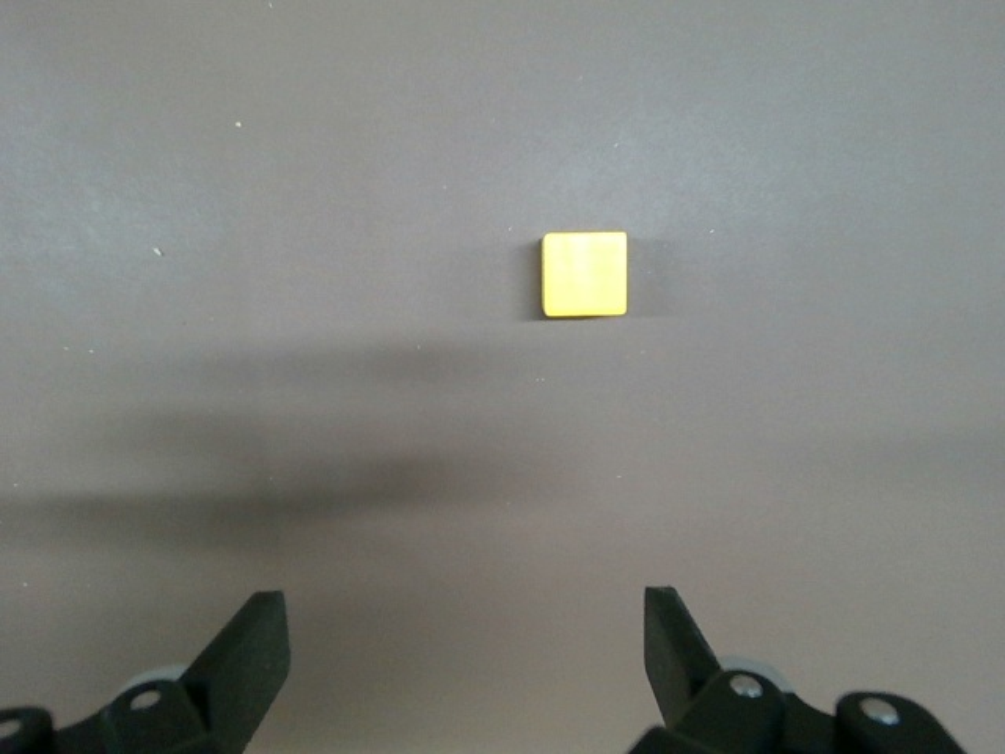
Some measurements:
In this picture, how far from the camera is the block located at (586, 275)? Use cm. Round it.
Somewhere near 36 centimetres.
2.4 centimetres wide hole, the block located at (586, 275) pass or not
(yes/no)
No.
